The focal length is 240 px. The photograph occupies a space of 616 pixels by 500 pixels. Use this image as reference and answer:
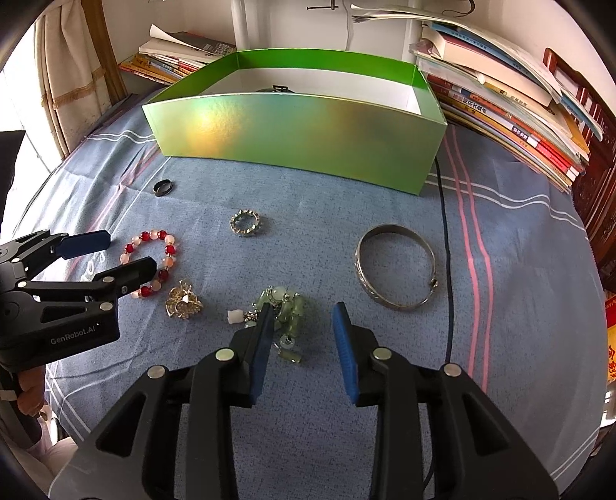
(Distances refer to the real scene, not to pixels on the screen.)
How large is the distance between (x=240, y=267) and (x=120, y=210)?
0.526 ft

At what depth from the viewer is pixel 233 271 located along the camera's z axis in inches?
5.97

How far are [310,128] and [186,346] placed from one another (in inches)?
6.79

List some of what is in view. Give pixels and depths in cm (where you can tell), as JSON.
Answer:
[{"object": "shiny green box", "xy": [297, 135], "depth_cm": 16.9}, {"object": "green jade charm bracelet", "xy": [287, 304]}, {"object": "silver bangle", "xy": [397, 304]}, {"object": "gold brooch", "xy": [183, 304], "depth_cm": 12.2}, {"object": "dark ring", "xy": [163, 187]}, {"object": "crystal ring", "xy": [245, 223]}]

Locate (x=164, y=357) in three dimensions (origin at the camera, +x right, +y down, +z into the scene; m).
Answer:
(-0.089, 0.068, 0.119)

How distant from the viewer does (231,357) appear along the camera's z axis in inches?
2.87

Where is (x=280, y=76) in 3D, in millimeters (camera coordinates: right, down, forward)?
(-38, -264, 289)

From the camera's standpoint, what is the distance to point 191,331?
0.129 meters

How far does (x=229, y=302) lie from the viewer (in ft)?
0.460

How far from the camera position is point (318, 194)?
0.186 metres

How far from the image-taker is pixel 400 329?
12.8cm

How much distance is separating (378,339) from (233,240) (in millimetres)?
117

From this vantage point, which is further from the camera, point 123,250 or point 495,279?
point 123,250

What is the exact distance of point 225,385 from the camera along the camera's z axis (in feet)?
0.208

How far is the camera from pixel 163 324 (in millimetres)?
131

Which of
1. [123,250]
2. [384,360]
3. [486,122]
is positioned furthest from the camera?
[486,122]

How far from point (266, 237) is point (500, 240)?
0.201 metres

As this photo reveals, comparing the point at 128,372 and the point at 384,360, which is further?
the point at 128,372
